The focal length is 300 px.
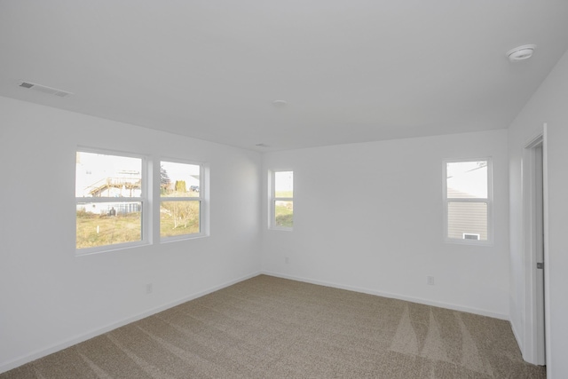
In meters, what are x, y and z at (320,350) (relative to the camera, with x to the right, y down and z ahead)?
(0.38, 1.64, 3.04)

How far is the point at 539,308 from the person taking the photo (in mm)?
2729

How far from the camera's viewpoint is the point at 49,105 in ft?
9.58

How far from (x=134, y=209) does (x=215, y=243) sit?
1469 mm

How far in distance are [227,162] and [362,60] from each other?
11.9 ft

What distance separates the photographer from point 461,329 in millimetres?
3482

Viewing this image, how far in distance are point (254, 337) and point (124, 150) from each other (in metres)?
2.70

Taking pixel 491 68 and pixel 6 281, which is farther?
pixel 6 281

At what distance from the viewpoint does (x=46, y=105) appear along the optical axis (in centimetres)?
292

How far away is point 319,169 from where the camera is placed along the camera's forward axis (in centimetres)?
532

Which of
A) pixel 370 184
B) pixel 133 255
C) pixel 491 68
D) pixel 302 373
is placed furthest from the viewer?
pixel 370 184

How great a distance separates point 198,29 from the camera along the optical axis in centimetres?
158

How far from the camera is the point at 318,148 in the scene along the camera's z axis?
5.34 meters

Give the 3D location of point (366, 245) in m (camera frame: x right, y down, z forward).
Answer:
(1.34, 0.91, 4.83)

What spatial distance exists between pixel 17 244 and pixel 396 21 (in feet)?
11.7

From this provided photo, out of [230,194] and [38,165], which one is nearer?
[38,165]

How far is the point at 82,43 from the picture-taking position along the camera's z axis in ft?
5.67

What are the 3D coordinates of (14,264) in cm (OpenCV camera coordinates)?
(-248, 70, 273)

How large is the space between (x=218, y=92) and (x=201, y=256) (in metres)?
2.94

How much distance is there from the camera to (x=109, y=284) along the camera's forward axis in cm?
346

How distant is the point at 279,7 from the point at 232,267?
15.1ft

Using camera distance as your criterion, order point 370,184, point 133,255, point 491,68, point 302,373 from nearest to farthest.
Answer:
1. point 491,68
2. point 302,373
3. point 133,255
4. point 370,184

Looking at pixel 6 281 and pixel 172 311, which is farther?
pixel 172 311
